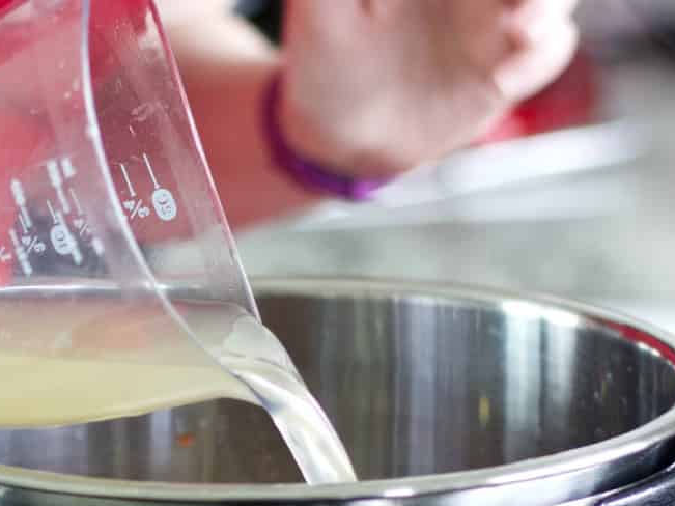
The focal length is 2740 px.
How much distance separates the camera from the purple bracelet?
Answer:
1.22m
